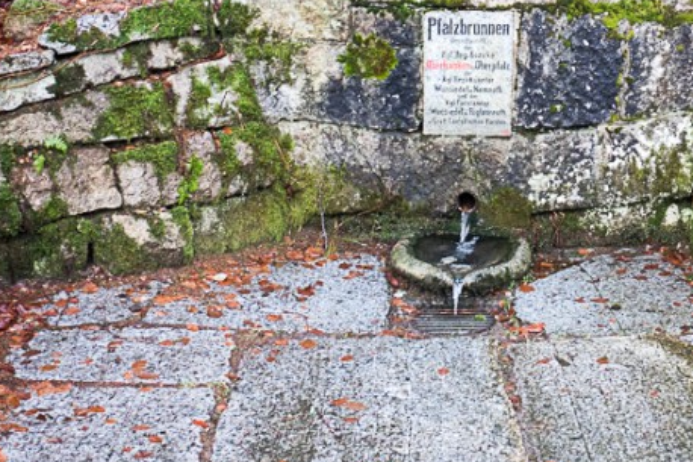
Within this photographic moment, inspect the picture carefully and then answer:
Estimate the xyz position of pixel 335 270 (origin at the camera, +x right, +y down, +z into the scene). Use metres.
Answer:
(-0.04, 0.19, 4.78)

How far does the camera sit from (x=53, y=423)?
366 centimetres

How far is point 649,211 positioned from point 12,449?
3.25 meters

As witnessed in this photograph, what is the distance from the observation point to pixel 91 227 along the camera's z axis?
468 centimetres

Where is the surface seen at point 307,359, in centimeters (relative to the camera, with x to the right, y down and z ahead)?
(-15, 54, 403)

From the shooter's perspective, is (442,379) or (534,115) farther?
(534,115)

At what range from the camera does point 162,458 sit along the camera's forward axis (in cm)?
346

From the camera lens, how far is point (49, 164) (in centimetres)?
454

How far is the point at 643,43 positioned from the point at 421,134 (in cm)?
126

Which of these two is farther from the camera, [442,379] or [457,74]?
[457,74]

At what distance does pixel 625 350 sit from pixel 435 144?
1.53 m

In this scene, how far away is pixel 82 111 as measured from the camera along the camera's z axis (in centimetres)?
453

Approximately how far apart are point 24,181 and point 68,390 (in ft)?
3.80

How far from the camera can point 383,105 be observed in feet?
15.7

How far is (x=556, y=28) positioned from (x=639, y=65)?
486 mm

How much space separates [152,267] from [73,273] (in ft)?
1.20

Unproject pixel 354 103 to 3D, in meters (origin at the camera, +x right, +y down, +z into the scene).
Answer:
(0.05, -0.68, 4.82)

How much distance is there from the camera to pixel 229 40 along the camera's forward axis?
4771mm

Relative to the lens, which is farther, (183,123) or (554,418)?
(183,123)

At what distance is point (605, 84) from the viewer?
464cm

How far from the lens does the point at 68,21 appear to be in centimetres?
446
